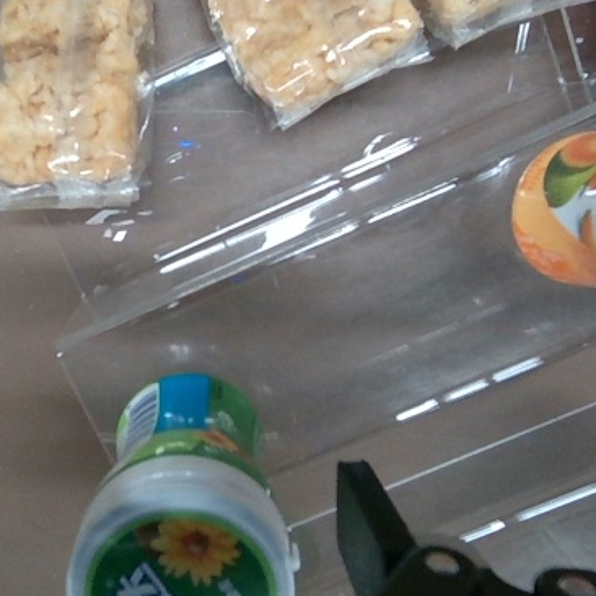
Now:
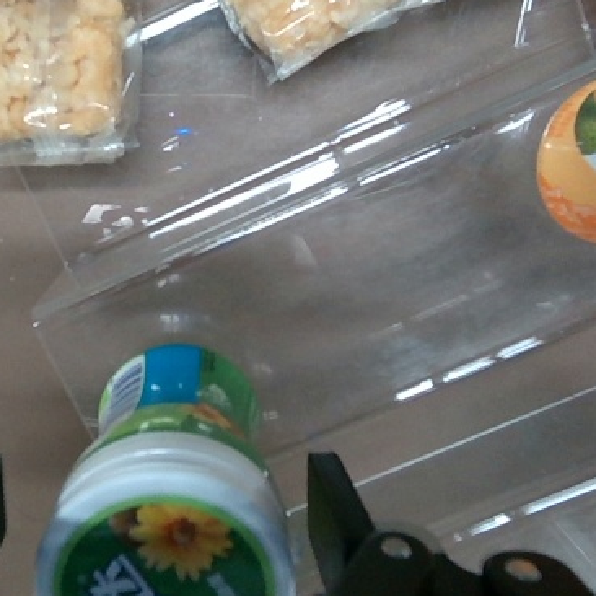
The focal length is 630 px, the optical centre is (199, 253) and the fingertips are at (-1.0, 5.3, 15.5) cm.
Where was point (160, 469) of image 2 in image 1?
[175, 489]
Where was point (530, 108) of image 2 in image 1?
[509, 158]
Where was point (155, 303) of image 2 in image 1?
[166, 335]
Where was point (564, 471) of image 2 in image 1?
[553, 486]
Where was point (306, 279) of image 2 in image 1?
[305, 312]
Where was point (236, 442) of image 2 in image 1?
[242, 463]
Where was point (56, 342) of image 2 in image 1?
[77, 371]
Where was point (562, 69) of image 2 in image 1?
[538, 122]
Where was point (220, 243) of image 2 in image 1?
[227, 281]
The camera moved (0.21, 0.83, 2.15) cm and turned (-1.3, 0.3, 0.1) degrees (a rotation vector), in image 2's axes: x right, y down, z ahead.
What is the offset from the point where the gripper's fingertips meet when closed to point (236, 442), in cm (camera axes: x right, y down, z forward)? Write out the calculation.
Match in image 1: (242, 463)
Lens distortion: small
Without the rotation = (242, 463) rotated by (1.3, -0.3, -0.1) degrees = (239, 447)
Disparity in y = 447 - 442 = 5 px, too small to triangulate
Depth by eye ≈ 14.3 cm
Right of the camera = (x - centre x) · depth / focal length = (236 - 199) · 14.3 / 630 = 0.8 cm
Down from the camera = (y - centre y) · depth / focal length = (442 - 253) · 14.3 / 630 = 4.3 cm
Offset = (right, down, depth) - fingertips = (0.8, 4.3, 14.3) - (-1.0, 5.3, 15.5) = (1.8, -1.0, -1.2) cm
Between the fingers? maybe
